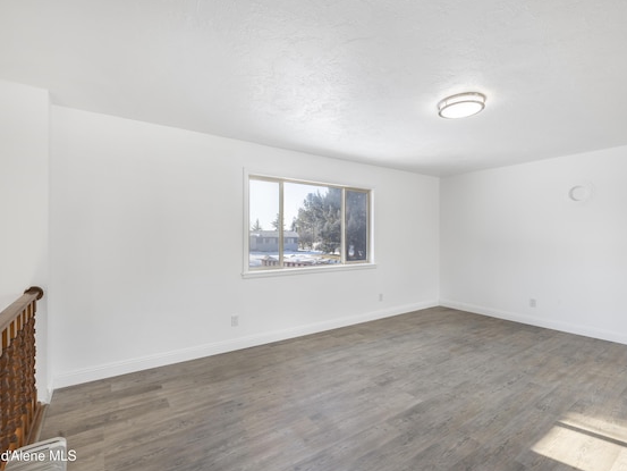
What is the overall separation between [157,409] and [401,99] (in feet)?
10.3

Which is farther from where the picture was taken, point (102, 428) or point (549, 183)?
point (549, 183)

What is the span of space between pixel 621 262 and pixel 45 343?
20.3 feet

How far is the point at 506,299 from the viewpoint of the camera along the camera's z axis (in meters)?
4.93

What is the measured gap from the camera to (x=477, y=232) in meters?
5.31

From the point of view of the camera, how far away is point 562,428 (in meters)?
2.13

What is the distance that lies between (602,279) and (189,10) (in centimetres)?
530

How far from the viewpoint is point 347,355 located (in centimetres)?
347

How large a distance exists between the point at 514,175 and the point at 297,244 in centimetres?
361

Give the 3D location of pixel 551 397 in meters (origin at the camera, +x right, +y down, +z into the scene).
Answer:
(2.00, 1.36, 2.54)

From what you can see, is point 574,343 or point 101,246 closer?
point 101,246

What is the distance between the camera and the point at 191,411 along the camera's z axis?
240 cm

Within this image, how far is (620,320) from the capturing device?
3.81 metres

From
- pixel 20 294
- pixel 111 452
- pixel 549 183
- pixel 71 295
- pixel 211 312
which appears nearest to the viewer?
pixel 111 452

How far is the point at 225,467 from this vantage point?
1.82 metres

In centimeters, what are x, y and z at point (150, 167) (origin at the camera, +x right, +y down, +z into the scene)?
(-164, -69, 318)

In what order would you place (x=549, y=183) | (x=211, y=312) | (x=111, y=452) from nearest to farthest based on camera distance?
(x=111, y=452)
(x=211, y=312)
(x=549, y=183)

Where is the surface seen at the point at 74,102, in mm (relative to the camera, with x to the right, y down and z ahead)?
(-2049, -1140, 2723)

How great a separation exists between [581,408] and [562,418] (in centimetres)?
29

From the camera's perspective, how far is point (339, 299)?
456 cm

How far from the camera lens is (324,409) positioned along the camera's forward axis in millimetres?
2409

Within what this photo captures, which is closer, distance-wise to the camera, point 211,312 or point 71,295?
point 71,295

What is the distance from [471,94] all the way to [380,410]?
2.57m
